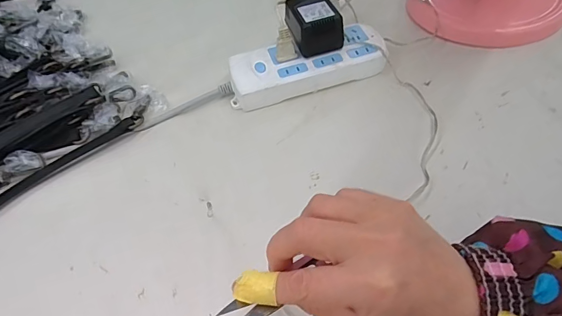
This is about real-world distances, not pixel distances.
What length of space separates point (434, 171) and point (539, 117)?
0.132 m

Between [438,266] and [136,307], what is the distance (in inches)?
9.59

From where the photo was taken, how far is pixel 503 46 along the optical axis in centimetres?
46.7

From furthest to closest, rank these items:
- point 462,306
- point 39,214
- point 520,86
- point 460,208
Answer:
point 520,86
point 39,214
point 460,208
point 462,306

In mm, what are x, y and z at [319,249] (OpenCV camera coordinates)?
(20, 47, 200)

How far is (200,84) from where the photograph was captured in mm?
479

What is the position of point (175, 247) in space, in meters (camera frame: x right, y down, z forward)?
(-0.095, 0.081, 0.354)

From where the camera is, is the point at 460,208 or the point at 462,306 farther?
the point at 460,208

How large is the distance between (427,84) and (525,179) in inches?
5.78

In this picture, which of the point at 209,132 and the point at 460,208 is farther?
the point at 209,132

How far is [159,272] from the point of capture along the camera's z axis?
34.1 centimetres

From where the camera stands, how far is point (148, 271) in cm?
34.3

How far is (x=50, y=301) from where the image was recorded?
0.335 meters

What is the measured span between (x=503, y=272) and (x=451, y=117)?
0.223m

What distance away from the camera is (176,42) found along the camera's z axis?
55.1 cm

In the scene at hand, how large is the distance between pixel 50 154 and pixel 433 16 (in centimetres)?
47.6

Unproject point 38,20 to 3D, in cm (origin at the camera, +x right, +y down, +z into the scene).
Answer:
(-34.3, -19.4, 55.2)

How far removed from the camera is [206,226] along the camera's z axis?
36.4 centimetres

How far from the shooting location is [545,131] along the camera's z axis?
385 millimetres

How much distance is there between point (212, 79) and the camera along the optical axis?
48.1 centimetres

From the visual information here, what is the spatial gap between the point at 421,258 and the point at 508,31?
40.0 cm

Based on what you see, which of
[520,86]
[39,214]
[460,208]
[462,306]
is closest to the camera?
[462,306]

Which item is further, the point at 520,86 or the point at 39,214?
the point at 520,86
